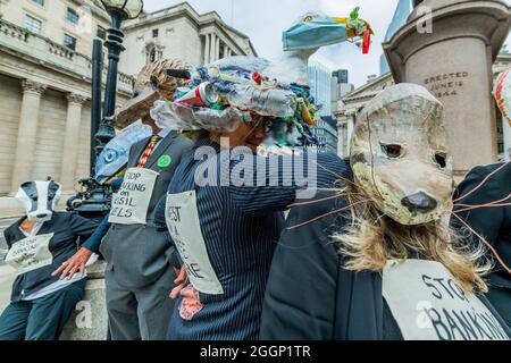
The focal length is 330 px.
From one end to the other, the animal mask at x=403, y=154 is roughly 297 mm.
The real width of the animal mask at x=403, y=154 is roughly 211 mm.
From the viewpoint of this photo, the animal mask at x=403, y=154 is 693 mm away.
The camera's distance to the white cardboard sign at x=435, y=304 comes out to 643 mm.
